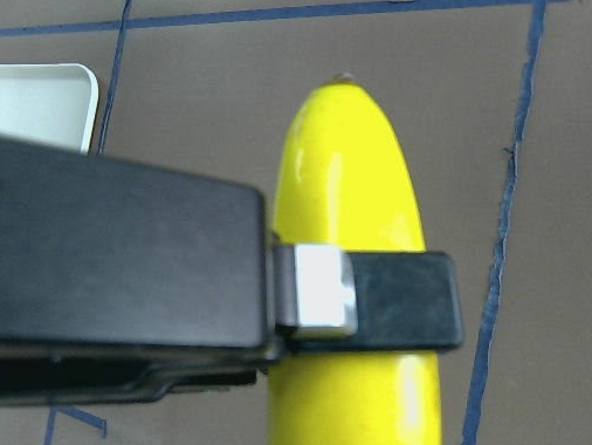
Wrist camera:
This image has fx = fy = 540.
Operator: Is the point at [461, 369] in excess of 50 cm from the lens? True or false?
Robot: false
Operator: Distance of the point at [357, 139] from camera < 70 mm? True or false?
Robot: false
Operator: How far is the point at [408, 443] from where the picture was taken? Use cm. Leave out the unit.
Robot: 10.9
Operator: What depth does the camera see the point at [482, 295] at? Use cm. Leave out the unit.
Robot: 37.2
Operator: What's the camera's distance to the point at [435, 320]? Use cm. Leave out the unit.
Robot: 11.0
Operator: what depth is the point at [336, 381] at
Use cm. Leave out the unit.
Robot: 11.1
